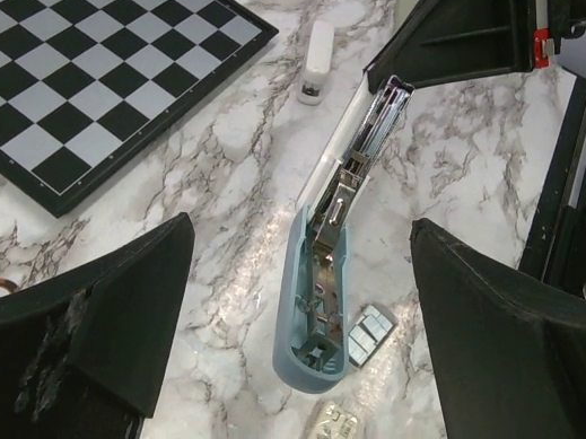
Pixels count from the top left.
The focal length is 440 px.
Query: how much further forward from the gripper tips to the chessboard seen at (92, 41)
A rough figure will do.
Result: Roughly 320 millimeters ahead of the tips.
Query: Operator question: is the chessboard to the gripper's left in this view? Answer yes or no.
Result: yes
